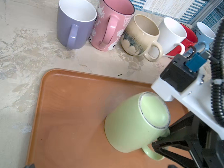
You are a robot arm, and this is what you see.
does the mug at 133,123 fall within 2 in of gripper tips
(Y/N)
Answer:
N
